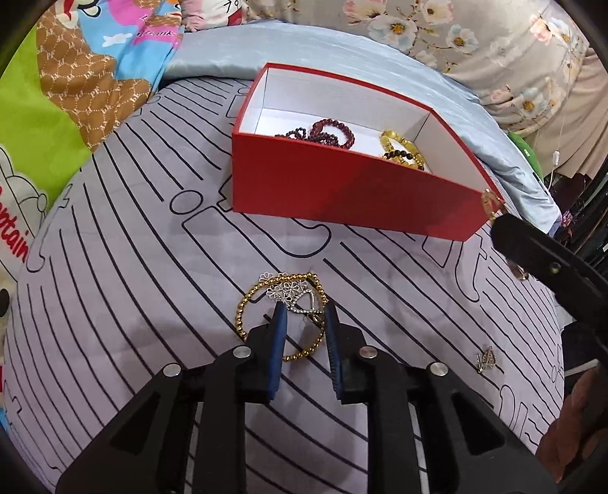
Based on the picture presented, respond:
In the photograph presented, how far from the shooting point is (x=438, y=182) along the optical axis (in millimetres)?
134

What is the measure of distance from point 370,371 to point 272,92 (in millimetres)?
290

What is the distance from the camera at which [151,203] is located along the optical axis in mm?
147

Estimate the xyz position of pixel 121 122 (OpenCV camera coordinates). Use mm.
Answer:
(-263, -179, 222)

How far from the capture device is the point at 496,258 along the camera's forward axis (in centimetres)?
20.5

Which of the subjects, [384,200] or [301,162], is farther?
[384,200]

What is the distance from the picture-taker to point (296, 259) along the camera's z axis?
0.15 m

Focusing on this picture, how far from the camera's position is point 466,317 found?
0.16 meters

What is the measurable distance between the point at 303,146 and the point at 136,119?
0.821ft

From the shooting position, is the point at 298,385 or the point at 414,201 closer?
the point at 298,385

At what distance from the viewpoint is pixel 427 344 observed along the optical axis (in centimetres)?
13.8

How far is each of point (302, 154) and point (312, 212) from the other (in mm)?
51

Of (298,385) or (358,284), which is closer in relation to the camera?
(298,385)

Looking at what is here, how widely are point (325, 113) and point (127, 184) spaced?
24.0 cm

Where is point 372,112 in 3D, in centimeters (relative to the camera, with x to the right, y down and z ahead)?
(8.8, -17.4, 25.9)

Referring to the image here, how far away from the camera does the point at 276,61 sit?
0.29 meters

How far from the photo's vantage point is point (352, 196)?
5.87 inches
